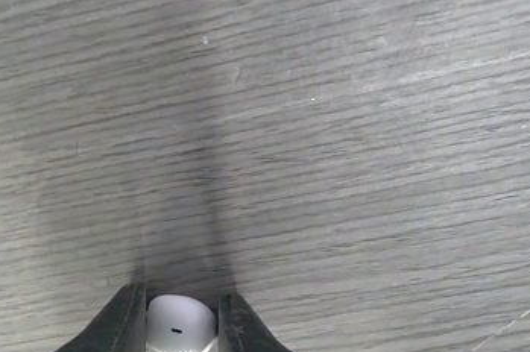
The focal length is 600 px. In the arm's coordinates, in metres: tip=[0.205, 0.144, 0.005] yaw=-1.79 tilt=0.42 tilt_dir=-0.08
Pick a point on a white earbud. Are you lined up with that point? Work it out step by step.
White earbud: pixel (179, 319)
Where the gripper would land: (179, 310)
Gap right in the picture ≈ 0.001 m
Gap up in the picture ≈ 0.001 m
Picture right, in the arm's axes = (cos(yaw), sin(yaw)) = (cos(-1.79), sin(-1.79)) = (-0.217, -0.976)
Picture up, in the arm's axes = (-sin(yaw), cos(yaw)) = (0.976, -0.217)
Move = gap right × picture right + gap up × picture up = 0.001 × (-0.217, -0.976) + 0.001 × (0.976, -0.217) = (0.001, -0.001) m
New position = tip + move = (0.205, 0.144) + (0.001, -0.001) = (0.206, 0.143) m
Distance to move = √(0.001² + (-0.001)²) = 0.001 m
Lined up (within 0.02 m)? 0.001 < 0.02, so yes
